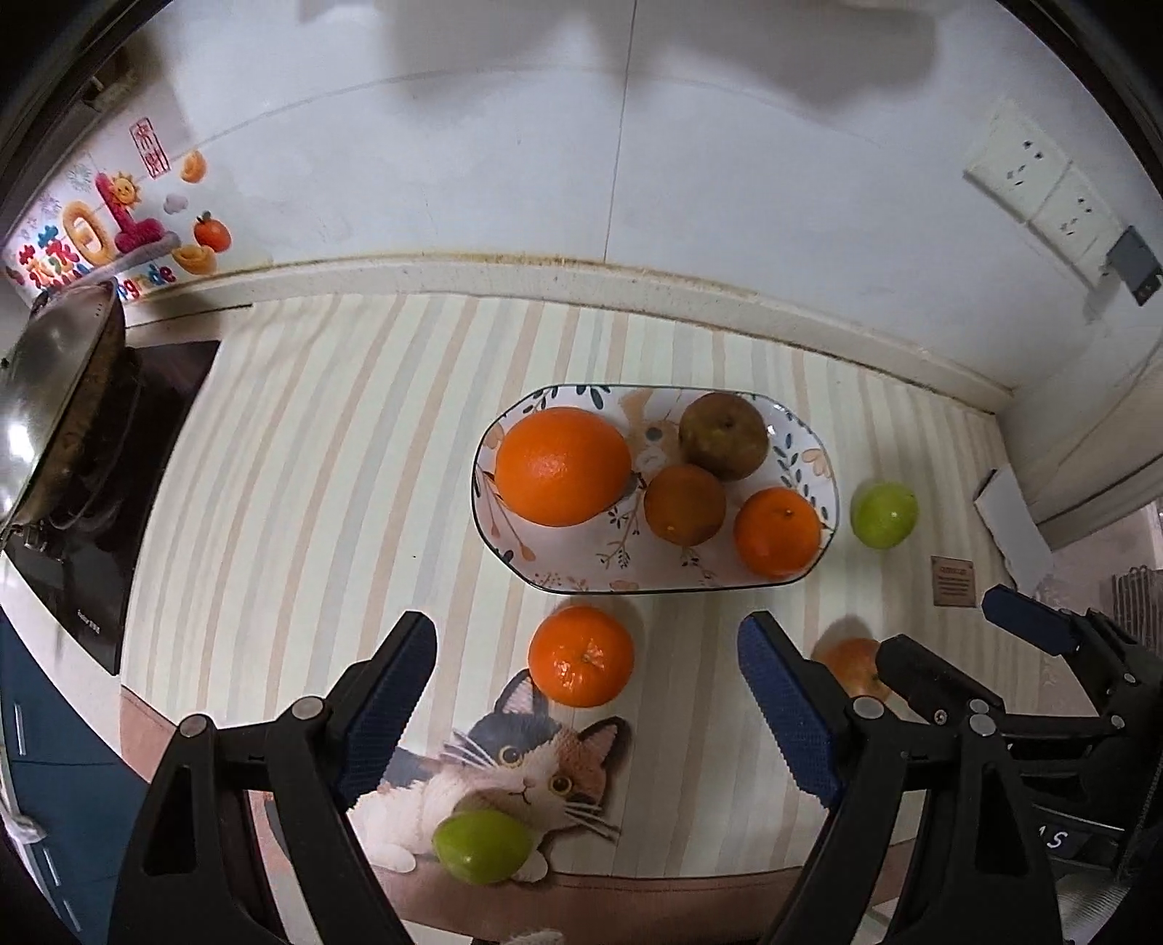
If the green fruit at column 482, row 847 had been mistakenly moved to exactly where the dark brown-orange round fruit at column 684, row 503 is, which way would it need to go back in the image, right or left?
Left
If a tape measure were stretched from the green fruit at column 482, row 847 to the dark brown-orange round fruit at column 684, row 503, which way would it unroll in the image, right or left?
Right
If the items were listed from top to bottom as they appear in the image, would the green fruit at column 482, row 847 come after the dark brown-orange round fruit at column 684, row 503?
Yes
In image coordinates where y increases downward, which object has the bigger y value: the dark brown-orange round fruit at column 684, row 503 or the green fruit at column 482, row 847?
The green fruit
